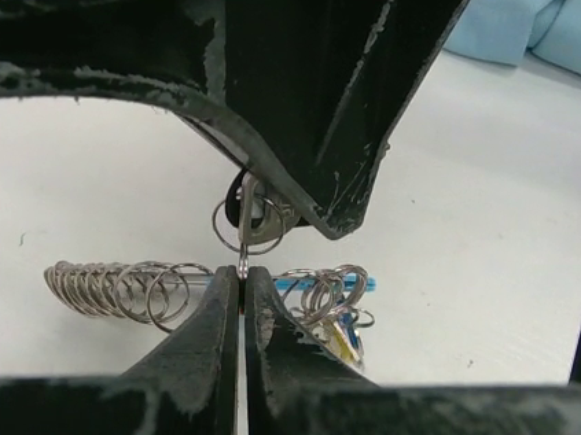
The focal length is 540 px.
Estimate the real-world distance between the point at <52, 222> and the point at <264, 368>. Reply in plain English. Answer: Just about 29.0cm.
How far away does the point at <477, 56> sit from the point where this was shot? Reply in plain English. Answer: 41.9cm.
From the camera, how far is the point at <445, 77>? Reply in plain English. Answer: 41.2cm, roughly.
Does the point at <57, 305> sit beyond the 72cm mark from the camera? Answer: no
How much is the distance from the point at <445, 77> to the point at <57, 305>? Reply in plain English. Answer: Looks like 31.6cm.
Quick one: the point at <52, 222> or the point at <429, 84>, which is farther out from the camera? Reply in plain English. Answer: The point at <429, 84> sits farther back.
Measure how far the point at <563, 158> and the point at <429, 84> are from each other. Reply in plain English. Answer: The distance is about 10.7cm.
